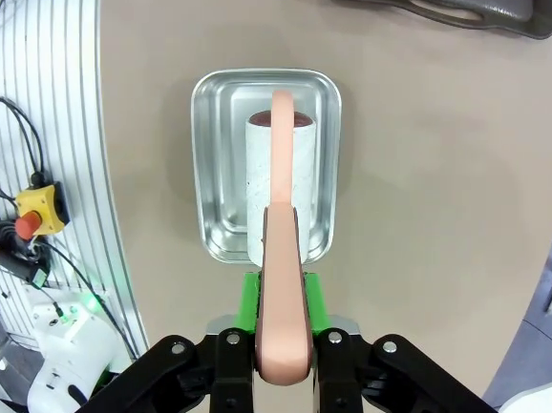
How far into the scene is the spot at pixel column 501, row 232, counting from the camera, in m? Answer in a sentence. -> In camera coordinates, the spot at pixel column 501, row 232 has a depth of 0.386 m.
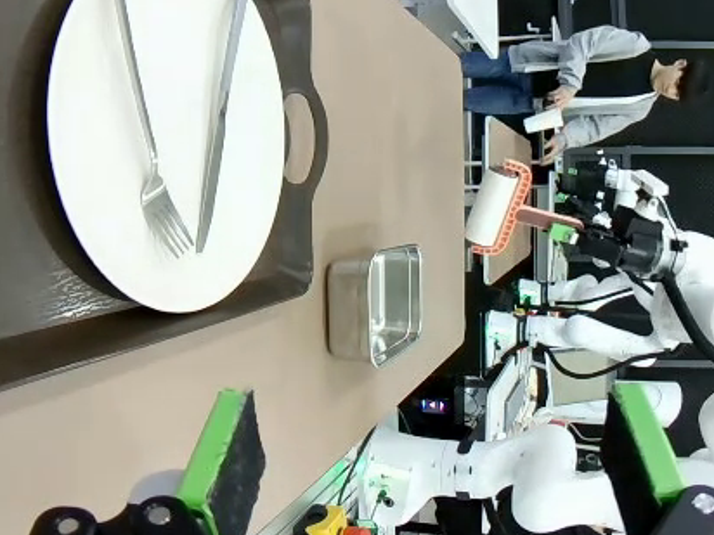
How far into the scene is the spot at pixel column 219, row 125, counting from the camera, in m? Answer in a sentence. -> In camera coordinates, the spot at pixel column 219, row 125 has a depth of 0.454 m.
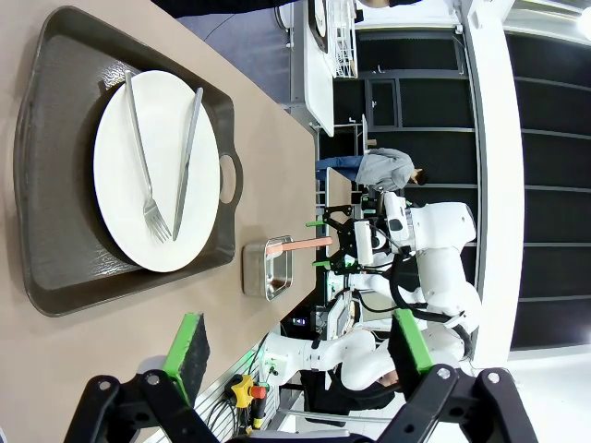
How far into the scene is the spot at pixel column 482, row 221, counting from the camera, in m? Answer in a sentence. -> In camera coordinates, the spot at pixel column 482, row 221 has a depth of 4.102 m.
